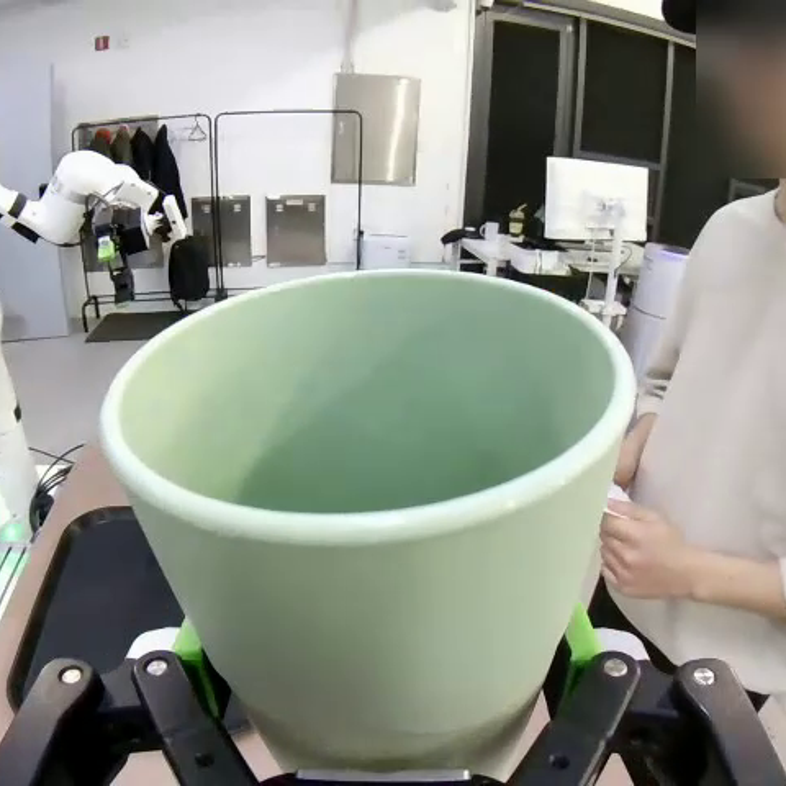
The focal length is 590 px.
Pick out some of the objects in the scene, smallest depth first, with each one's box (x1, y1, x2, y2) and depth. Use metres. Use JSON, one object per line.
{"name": "black tray", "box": [7, 508, 183, 709], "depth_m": 0.592}
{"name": "white computer monitor", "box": [544, 157, 648, 242], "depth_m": 2.746}
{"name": "white cylindrical bin", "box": [621, 244, 689, 380], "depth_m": 2.799}
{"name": "black jacket", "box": [131, 129, 154, 182], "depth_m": 3.458}
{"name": "black jacket", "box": [151, 126, 188, 218], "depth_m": 3.581}
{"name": "metal wall panel", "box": [332, 74, 421, 185], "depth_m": 3.813}
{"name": "metal wall panel", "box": [192, 195, 252, 267], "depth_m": 3.970}
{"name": "black clothes rack", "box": [70, 113, 226, 332], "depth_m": 4.059}
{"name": "black floor mat", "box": [87, 311, 185, 342], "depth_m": 4.064}
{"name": "metal wall panel", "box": [267, 195, 326, 267], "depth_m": 4.079}

